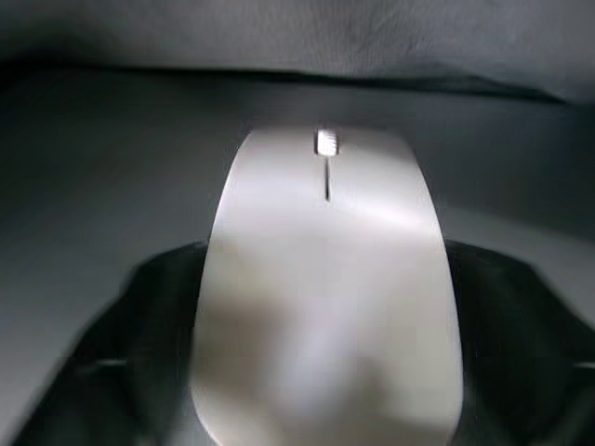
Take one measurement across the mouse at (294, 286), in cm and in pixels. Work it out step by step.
Actual span ~ 5.0 cm
Opposite edges: (201, 286), (452, 286)
Apparent span = 452 - 201 = 251 px
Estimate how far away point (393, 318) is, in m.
0.07
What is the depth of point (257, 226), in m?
0.08
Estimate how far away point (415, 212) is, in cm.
8.3
